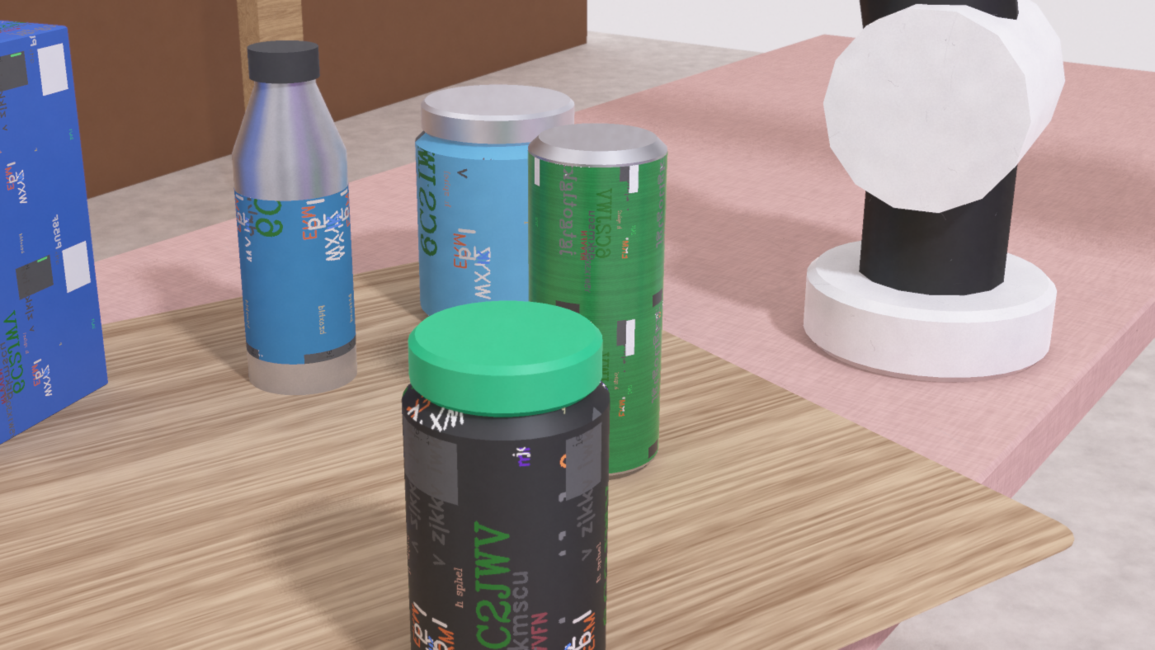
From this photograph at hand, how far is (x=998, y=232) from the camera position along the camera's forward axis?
2.252ft

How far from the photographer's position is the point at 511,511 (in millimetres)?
405

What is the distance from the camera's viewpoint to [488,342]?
41.0 centimetres

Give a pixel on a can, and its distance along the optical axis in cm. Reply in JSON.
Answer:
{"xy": [605, 262], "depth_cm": 54.6}

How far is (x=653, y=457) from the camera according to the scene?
592 millimetres

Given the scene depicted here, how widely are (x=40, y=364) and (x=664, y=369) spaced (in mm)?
277

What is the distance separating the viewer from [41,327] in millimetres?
622

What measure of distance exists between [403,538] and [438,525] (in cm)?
13.0

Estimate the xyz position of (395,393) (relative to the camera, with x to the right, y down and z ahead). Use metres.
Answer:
(-0.082, 0.031, 0.662)

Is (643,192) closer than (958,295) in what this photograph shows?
Yes

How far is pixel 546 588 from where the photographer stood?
16.41 inches

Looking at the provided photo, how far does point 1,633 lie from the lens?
1.567ft

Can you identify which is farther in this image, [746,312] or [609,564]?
[746,312]

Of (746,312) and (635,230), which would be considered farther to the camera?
(746,312)

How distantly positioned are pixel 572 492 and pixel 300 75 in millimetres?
284

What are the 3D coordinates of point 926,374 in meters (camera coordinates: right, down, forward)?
(0.161, 0.023, 0.677)

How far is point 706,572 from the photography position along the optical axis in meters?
0.518

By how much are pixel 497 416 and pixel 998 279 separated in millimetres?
377
